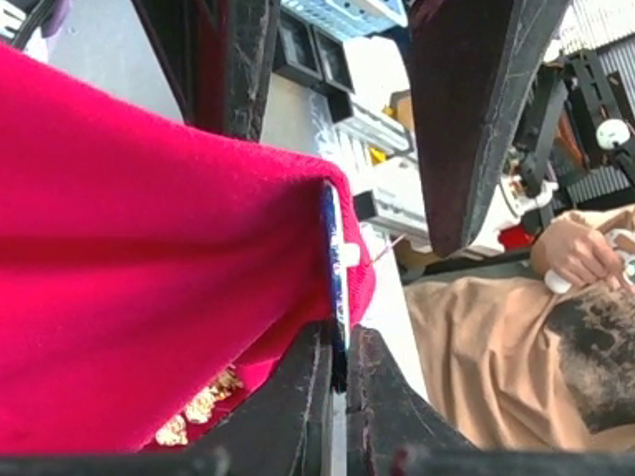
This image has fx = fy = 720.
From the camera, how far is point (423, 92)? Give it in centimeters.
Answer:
17.7
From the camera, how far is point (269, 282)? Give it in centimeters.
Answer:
14.4
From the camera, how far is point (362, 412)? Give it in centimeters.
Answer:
9.1
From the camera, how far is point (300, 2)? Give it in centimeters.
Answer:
72.3
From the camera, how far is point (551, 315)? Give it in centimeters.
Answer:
104.4
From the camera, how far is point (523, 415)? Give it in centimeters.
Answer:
100.0
